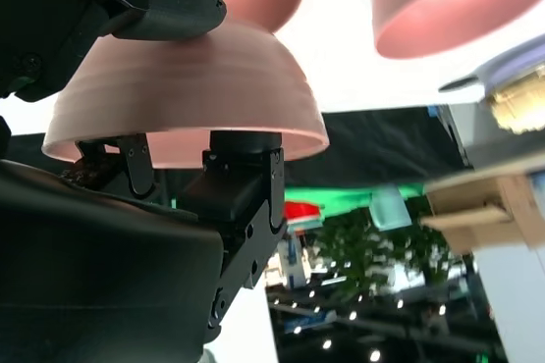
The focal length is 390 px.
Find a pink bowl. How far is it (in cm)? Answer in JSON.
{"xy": [234, 77], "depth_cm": 12.4}
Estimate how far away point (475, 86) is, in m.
0.590
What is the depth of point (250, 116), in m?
0.120
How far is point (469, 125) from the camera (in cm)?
147.0
